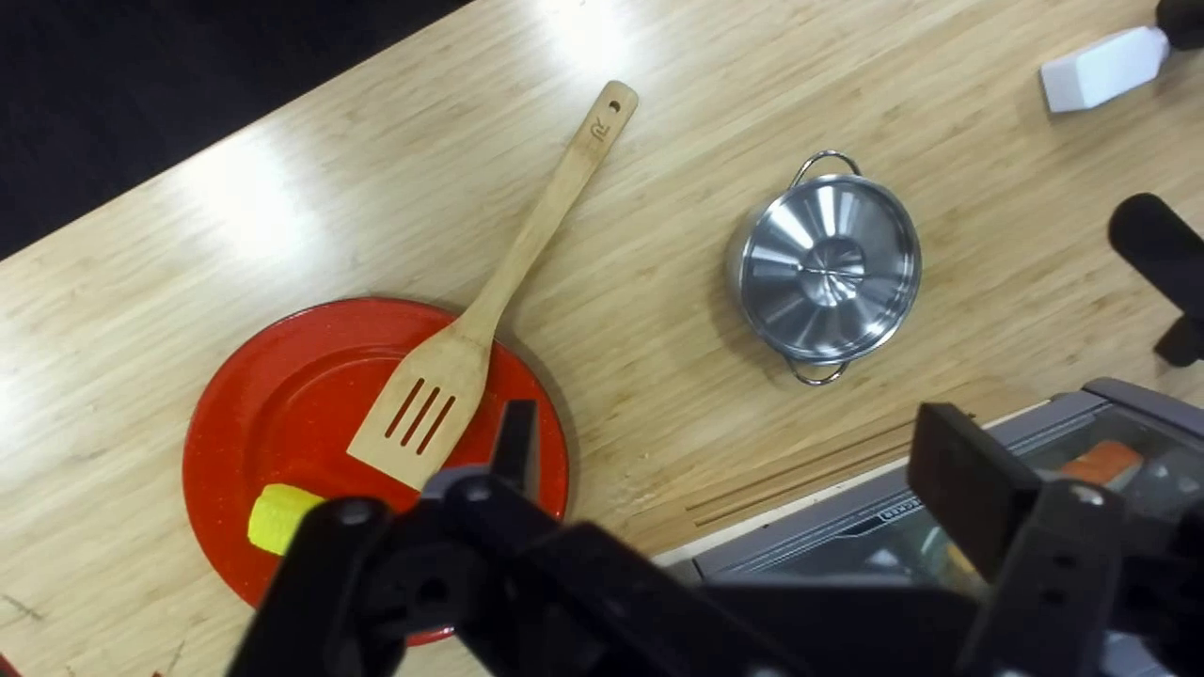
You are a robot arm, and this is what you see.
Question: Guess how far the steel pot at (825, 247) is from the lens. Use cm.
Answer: 43.2 centimeters

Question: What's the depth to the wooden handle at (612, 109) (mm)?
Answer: 453 millimeters

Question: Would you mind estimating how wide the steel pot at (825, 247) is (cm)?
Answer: 12.0 centimeters

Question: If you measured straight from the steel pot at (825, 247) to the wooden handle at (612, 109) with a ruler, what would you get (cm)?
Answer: 16.4 centimeters

